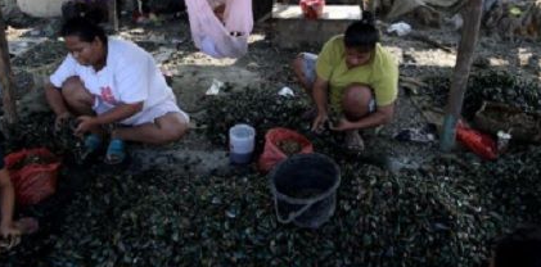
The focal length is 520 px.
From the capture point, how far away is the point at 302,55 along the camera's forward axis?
4.86 metres

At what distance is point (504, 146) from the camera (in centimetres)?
433

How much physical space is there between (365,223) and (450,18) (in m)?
6.64

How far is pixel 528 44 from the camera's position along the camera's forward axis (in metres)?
7.71

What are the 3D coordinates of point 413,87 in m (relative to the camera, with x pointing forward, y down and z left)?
(5.69, -0.50, -1.56)

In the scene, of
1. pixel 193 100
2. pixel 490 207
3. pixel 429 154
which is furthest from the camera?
pixel 193 100

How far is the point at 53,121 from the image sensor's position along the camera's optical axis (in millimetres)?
4433

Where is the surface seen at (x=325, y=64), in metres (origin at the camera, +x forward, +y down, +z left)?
(4.25, -0.56, -0.45)

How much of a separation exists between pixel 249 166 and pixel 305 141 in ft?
1.65

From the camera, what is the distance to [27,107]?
4719 mm

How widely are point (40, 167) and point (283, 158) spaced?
1.64 meters

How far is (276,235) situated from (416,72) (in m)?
4.07

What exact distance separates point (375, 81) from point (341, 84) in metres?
0.30

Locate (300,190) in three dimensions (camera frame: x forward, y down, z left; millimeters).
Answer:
(3330, 364, -188)

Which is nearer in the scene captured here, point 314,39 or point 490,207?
point 490,207

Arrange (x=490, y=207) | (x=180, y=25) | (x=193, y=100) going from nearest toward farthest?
(x=490, y=207) < (x=193, y=100) < (x=180, y=25)

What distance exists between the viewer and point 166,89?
14.0 ft

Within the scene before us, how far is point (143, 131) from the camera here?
4.16m

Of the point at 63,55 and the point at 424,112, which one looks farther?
the point at 63,55

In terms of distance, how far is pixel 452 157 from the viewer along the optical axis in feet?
14.0

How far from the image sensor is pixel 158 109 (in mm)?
4180

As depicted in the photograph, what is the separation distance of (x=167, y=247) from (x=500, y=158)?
2.79 m

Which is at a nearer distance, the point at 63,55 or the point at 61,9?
the point at 63,55
